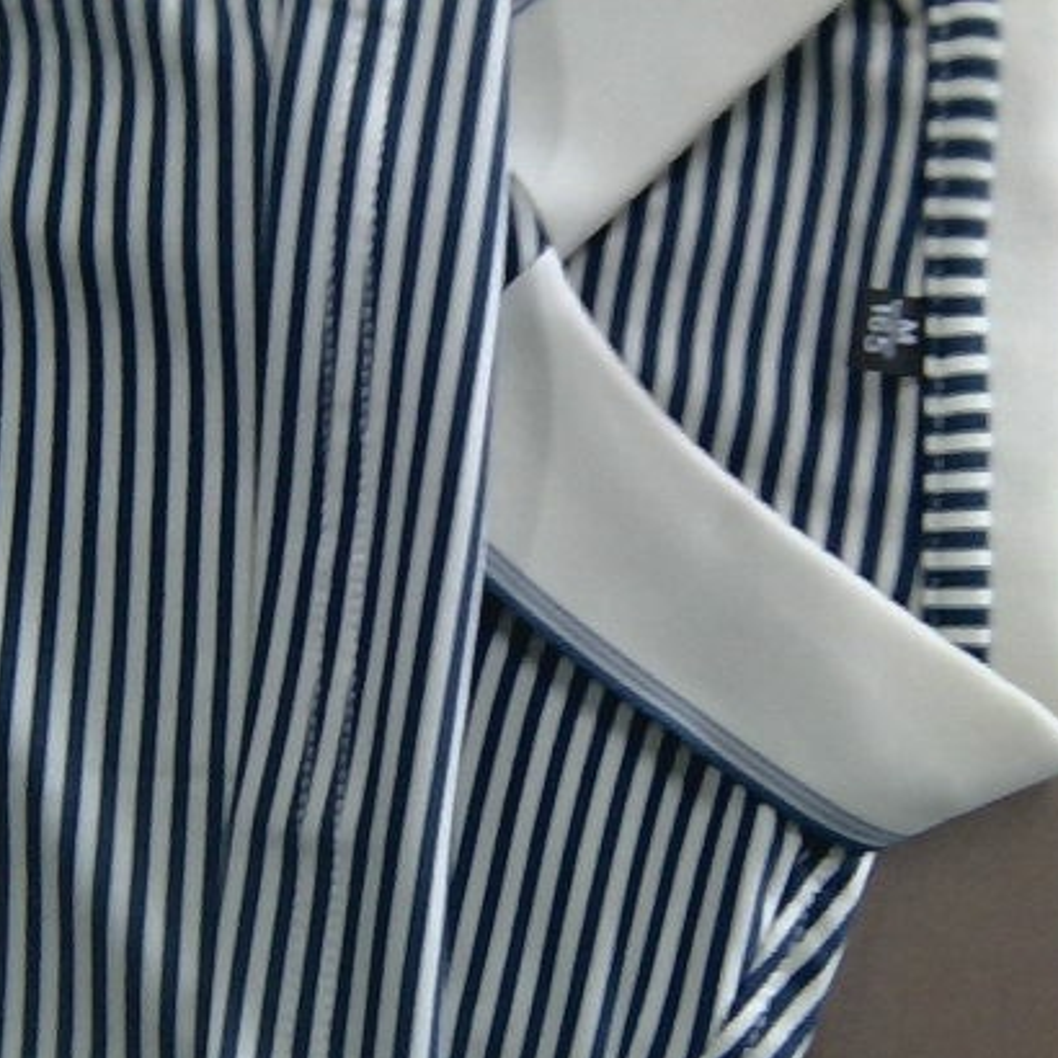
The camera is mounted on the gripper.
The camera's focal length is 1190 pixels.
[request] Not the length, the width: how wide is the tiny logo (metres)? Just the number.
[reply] 0.012
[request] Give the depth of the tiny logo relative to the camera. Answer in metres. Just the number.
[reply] 0.207
